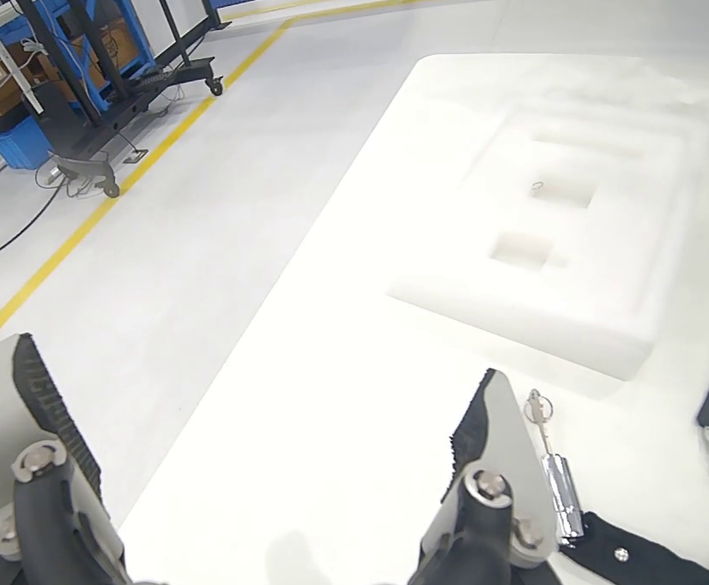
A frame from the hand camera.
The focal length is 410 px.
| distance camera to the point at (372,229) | 0.47 metres |
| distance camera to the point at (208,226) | 1.59 metres |
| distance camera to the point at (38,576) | 0.05 metres |
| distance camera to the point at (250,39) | 3.06 metres |
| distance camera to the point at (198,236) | 1.56 metres |
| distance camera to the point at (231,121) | 2.19 metres |
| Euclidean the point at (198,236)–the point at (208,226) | 0.06 metres |
